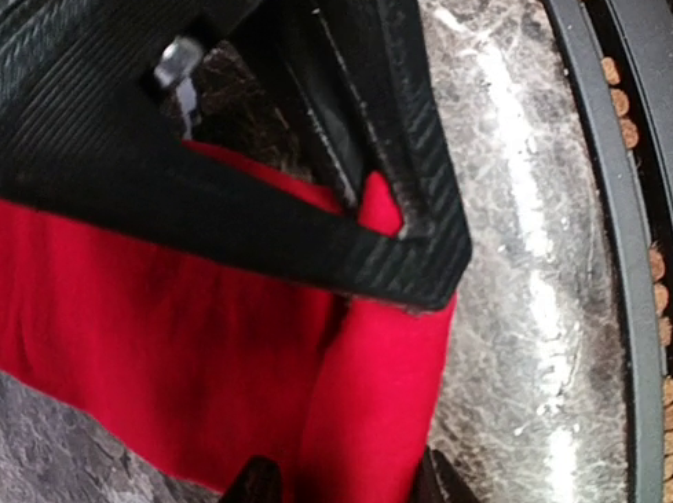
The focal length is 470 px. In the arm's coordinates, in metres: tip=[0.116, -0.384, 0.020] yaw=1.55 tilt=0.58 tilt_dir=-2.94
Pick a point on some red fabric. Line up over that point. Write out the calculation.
Red fabric: at (211, 364)
Spot straight below the gripper: (345, 469)
Gap right in the image ≈ -0.031 m
Gap up in the image ≈ 0.020 m
Image right, in the arm's axes = (cos(yaw), sin(yaw)) = (cos(1.55), sin(1.55)) = (0.021, 1.000)
Image up, in the arm's axes = (-sin(yaw), cos(yaw)) = (-1.000, 0.021)
Move = gap right × image right + gap up × image up = -0.031 × (0.021, 1.000) + 0.020 × (-1.000, 0.021) = (-0.021, -0.031) m
Target = tip + move = (0.116, -0.384) + (-0.021, -0.031) = (0.095, -0.415) m
Length of the move = √((-0.021)² + (-0.031)²) = 0.037 m
Lined up before the move (within 0.02 m)? 0.037 ≥ 0.02, so no
